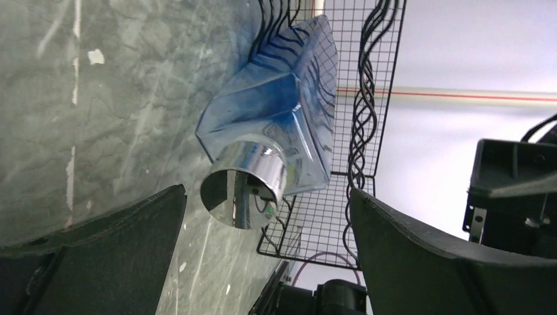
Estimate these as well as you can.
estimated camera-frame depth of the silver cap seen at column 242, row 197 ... 118 mm
